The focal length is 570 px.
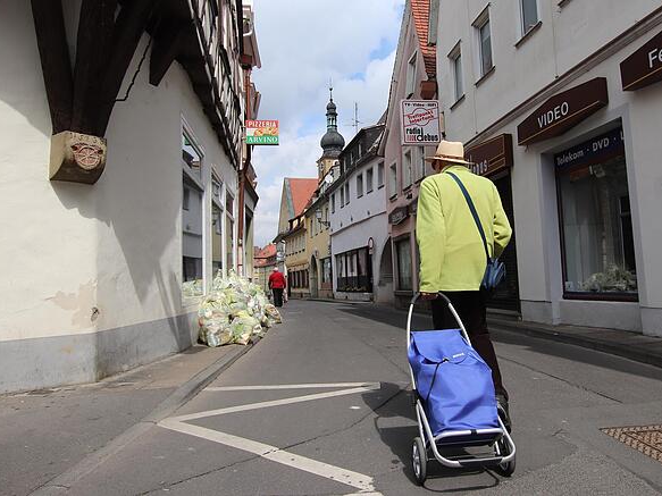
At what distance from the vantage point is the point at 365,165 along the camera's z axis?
103ft

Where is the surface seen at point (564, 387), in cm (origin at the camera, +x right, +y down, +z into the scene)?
(231, 138, 553)

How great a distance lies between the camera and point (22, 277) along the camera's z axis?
593 centimetres

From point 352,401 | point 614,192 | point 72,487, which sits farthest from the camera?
point 614,192

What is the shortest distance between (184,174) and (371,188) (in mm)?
20857

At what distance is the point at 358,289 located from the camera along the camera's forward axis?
110ft

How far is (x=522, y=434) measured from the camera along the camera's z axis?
4.07 metres

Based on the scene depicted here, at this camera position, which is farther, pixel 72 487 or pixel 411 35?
pixel 411 35

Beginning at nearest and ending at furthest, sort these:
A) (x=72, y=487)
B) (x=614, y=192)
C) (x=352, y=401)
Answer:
(x=72, y=487), (x=352, y=401), (x=614, y=192)

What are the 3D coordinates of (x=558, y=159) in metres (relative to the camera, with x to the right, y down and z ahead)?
(4.57, -1.78, 11.26)

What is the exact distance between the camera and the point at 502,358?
297 inches

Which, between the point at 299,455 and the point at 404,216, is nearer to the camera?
the point at 299,455

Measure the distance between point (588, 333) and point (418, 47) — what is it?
46.4ft

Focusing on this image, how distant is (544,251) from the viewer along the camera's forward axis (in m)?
11.3

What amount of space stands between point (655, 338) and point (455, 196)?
5.49 metres

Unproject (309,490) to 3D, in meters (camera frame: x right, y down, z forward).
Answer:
(-0.12, 1.36, 3.23)

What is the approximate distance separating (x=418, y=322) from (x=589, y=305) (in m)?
4.85

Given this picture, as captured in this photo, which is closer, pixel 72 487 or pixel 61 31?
pixel 72 487

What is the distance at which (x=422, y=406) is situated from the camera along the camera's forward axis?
332 cm

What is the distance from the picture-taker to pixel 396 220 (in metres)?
23.4

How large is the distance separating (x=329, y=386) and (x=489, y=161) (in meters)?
8.68

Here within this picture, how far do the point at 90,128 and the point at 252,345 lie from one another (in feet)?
17.9

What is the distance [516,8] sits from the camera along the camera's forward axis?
12075mm
